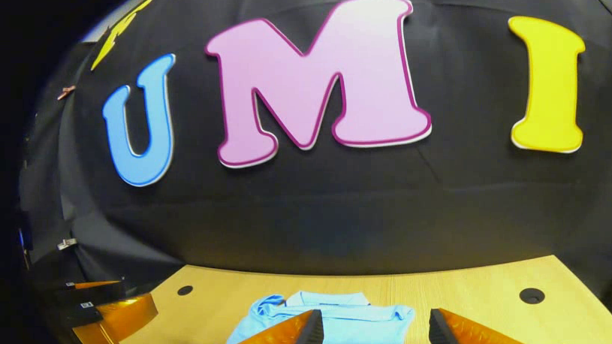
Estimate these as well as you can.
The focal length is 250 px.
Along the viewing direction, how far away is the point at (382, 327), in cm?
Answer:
Somewhere near 30.7 centimetres.
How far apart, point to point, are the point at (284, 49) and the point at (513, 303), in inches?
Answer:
They're about 24.2 inches apart.
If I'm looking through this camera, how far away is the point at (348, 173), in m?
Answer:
Maybe 0.380 metres.
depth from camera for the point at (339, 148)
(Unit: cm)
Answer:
37.0 centimetres, roughly.
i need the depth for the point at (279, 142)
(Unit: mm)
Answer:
Approximately 390 millimetres.
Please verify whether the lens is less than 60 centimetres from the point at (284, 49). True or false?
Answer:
true
